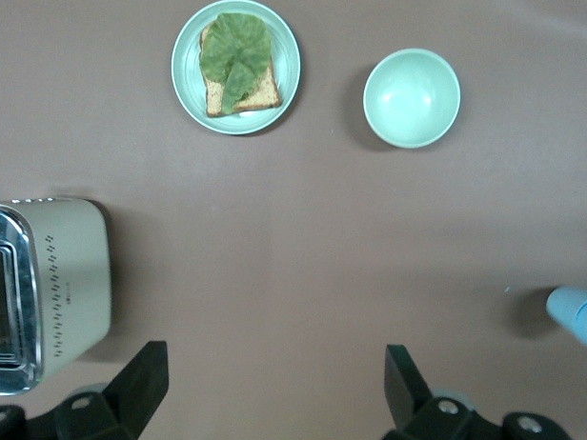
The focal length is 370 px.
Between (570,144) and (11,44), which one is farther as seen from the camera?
(11,44)

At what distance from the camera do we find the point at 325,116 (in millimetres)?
582

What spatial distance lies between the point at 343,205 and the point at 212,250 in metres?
0.230

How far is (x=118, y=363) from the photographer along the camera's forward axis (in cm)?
65.4

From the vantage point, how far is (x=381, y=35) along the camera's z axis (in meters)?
0.563

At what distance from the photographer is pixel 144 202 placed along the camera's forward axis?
620 millimetres

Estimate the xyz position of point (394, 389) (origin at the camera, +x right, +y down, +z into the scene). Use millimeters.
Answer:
(37, 62, 133)

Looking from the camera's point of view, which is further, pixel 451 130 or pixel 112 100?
pixel 112 100

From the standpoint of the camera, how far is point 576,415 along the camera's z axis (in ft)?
1.962

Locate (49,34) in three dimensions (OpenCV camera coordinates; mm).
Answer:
(-394, -299, 603)

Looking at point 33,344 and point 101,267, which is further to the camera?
point 101,267

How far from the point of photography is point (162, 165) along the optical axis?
61.1cm

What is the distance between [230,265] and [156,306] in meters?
0.150

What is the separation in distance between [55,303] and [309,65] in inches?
19.65

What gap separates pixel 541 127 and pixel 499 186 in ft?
0.352

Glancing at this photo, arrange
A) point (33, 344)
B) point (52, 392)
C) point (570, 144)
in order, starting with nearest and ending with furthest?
point (33, 344), point (570, 144), point (52, 392)

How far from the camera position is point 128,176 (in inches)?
24.32

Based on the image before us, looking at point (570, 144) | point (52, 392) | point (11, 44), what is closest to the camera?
point (570, 144)

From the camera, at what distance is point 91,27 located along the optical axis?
0.596 meters

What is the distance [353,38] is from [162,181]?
1.242 ft

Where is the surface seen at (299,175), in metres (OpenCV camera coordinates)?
(0.010, -0.071, 0.595)

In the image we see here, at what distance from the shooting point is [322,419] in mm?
634

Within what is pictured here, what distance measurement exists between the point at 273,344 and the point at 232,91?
1.355ft
